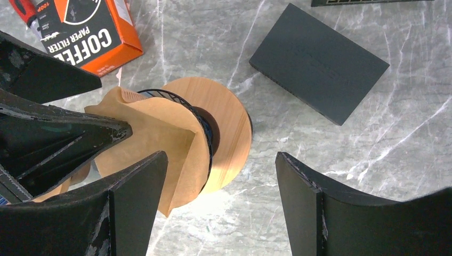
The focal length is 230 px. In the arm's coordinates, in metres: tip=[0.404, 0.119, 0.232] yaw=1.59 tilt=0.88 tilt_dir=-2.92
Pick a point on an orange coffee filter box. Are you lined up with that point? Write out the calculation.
Orange coffee filter box: pixel (90, 36)
Going straight down, the gripper lands at: (243, 145)
Offset right in the picture ≈ -0.261 m
Offset up in the picture ≈ 0.160 m
Picture right, in the arm's axes = (cos(yaw), sin(yaw)) = (cos(1.59), sin(1.59)) = (-0.019, 1.000)
Picture up, in the arm's axes = (-sin(yaw), cos(yaw)) = (-1.000, -0.019)
Move = offset right * picture right + offset up * picture up = -0.261 * (-0.019, 1.000) + 0.160 * (-1.000, -0.019) = (-0.155, -0.264) m
Target = tip + move = (0.404, 0.119) + (-0.155, -0.264) = (0.249, -0.145) m
Length of the move = sqrt((-0.155)^2 + (-0.264)^2) = 0.306 m
Lined up (within 0.02 m)? 0.306 >= 0.02, so no
